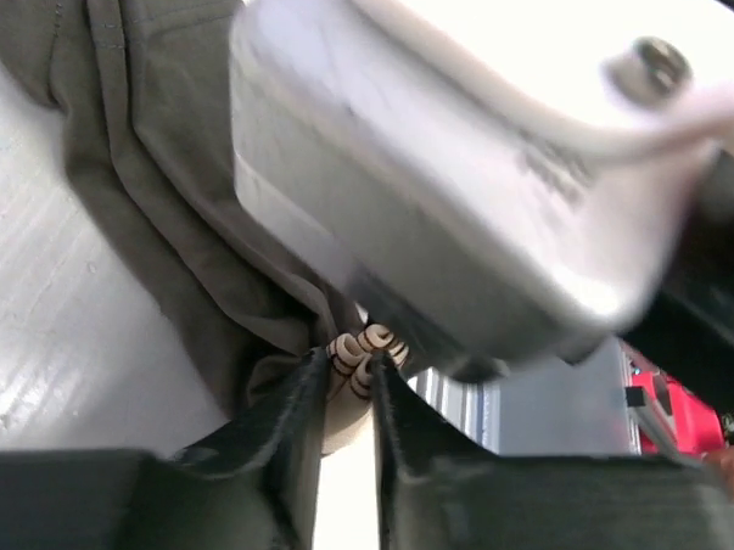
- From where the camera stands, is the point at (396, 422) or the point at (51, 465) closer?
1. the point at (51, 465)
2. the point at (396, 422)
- 1
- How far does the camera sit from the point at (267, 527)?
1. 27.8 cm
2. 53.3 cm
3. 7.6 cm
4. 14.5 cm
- 3
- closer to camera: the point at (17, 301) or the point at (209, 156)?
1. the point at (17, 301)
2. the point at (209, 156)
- 1
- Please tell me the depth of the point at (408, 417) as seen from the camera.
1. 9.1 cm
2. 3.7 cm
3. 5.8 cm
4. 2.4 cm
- 1
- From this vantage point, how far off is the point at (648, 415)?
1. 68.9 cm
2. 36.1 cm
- 1
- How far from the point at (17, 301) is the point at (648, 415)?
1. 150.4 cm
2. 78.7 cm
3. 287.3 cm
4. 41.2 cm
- 2
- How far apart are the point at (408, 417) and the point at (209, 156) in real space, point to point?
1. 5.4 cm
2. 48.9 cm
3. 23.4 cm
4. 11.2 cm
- 4
